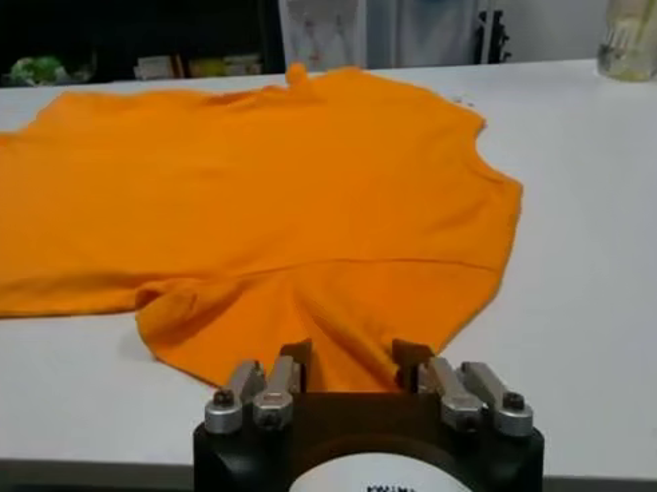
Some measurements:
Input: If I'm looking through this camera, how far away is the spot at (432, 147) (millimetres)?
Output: 426 mm
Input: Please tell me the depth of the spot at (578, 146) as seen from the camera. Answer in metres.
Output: 0.411 m
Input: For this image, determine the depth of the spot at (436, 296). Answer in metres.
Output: 0.257 m
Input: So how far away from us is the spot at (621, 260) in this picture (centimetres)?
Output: 27.7 cm
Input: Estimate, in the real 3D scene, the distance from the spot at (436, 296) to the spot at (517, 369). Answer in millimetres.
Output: 60 mm
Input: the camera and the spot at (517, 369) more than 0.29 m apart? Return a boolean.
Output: false
